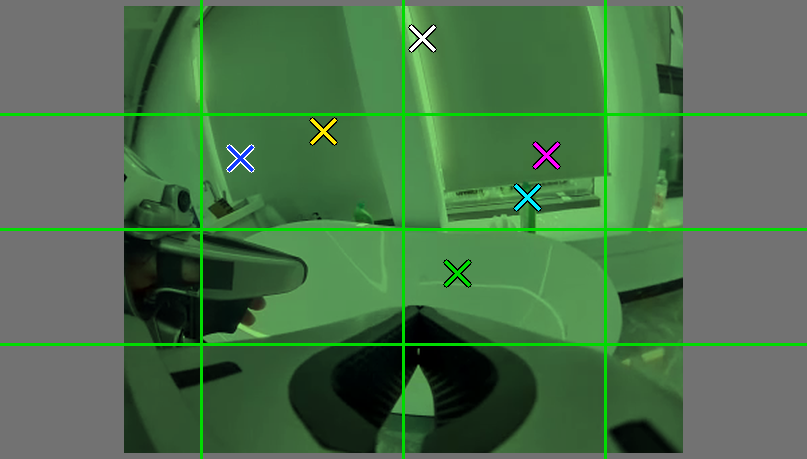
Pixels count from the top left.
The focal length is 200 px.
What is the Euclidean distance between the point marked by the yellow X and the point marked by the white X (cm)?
63.7 cm
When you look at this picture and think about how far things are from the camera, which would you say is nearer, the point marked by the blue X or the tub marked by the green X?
the tub marked by the green X
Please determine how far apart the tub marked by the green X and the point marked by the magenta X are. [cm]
61.0 cm
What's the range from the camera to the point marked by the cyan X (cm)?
66.7 cm
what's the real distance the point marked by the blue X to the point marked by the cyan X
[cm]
177.4 cm
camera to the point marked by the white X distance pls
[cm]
61.4 cm
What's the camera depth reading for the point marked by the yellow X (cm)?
92.9 cm
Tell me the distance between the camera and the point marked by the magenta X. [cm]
68.5 cm
